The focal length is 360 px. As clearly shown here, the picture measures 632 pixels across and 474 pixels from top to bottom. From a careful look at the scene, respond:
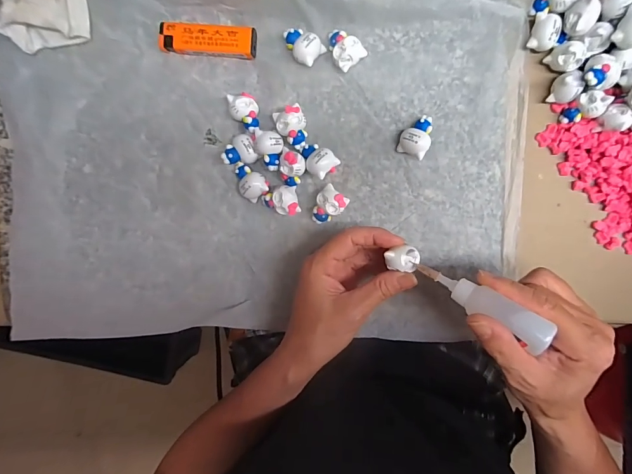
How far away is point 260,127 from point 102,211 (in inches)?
6.66

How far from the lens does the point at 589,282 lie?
0.304m

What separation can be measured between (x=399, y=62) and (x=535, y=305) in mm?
221

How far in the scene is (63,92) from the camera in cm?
33.9

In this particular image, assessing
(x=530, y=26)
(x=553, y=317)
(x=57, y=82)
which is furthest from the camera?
(x=57, y=82)

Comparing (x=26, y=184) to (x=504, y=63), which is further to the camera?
(x=26, y=184)

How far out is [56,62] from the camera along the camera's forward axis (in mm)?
338

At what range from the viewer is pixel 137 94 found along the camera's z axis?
0.331 meters

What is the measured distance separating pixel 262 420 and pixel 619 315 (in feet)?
1.092

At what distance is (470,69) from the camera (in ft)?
0.972

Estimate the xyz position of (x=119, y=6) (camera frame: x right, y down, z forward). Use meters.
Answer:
(-0.169, -0.200, 0.321)

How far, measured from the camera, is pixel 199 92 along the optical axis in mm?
322

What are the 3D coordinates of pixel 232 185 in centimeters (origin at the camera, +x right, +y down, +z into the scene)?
(-7.5, -4.7, 33.0)

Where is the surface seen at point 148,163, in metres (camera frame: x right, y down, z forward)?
(-0.151, -0.067, 0.335)

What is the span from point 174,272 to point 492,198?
299mm

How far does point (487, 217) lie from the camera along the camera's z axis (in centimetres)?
30.8

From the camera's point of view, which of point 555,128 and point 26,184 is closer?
point 555,128

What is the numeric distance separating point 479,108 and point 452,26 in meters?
0.072

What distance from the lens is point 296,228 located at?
33.4cm

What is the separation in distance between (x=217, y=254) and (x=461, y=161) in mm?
235

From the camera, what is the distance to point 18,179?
1.148 ft

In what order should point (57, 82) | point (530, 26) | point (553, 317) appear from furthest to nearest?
1. point (57, 82)
2. point (530, 26)
3. point (553, 317)
